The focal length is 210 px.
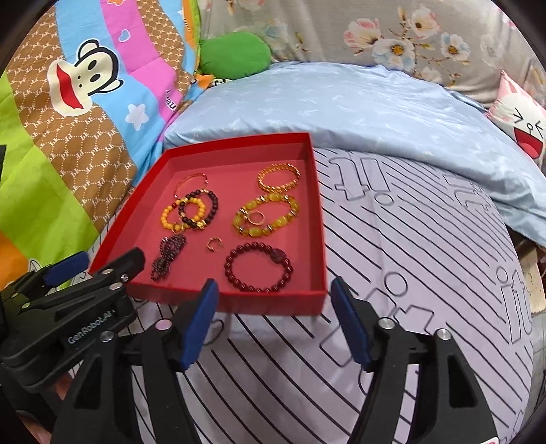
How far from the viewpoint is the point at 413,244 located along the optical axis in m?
0.198

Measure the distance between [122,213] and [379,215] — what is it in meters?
0.320

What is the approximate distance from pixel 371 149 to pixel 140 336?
37.0 cm

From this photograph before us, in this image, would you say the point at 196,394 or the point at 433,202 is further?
the point at 433,202

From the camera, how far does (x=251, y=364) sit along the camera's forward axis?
14.7 cm

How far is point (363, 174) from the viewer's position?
11.11 inches

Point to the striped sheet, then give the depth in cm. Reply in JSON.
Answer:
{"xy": [409, 273], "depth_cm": 17.8}

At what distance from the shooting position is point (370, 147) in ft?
1.005

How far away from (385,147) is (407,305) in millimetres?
258

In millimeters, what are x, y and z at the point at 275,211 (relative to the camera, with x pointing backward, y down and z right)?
(-251, -22, 2)

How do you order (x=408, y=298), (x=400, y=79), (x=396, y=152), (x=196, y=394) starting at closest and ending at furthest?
(x=196, y=394) → (x=408, y=298) → (x=396, y=152) → (x=400, y=79)

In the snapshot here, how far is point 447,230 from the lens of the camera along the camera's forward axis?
201 millimetres

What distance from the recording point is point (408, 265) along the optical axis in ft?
0.601

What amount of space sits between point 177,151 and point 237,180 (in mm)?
125

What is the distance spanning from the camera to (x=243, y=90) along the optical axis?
548 millimetres

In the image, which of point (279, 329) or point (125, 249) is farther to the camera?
point (125, 249)

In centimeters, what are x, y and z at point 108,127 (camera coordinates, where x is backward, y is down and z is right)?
(-26.8, -19.1, -30.8)

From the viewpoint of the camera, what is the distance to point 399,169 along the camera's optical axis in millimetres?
282

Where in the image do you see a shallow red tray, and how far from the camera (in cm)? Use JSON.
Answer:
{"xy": [239, 140], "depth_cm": 29.8}
